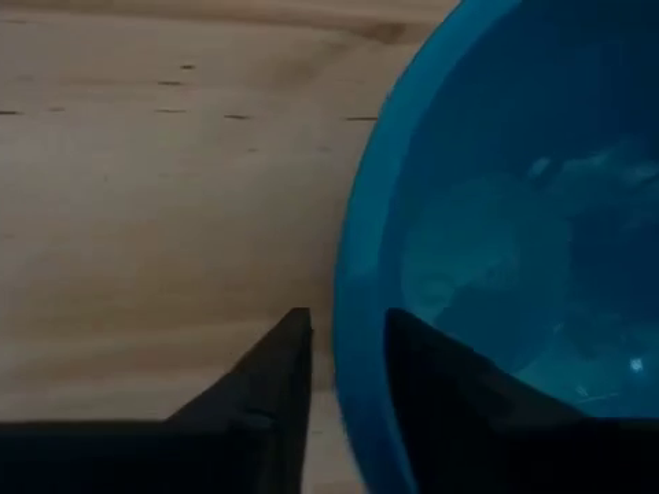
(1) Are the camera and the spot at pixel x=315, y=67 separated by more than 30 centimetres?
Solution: No
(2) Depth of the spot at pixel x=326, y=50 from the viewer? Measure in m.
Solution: 0.138
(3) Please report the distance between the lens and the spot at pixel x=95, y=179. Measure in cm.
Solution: 11.9
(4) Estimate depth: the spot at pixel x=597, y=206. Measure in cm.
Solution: 14.2
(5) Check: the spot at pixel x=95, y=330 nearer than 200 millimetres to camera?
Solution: Yes
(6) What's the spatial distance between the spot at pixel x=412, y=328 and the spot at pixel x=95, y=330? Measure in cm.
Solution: 8.7
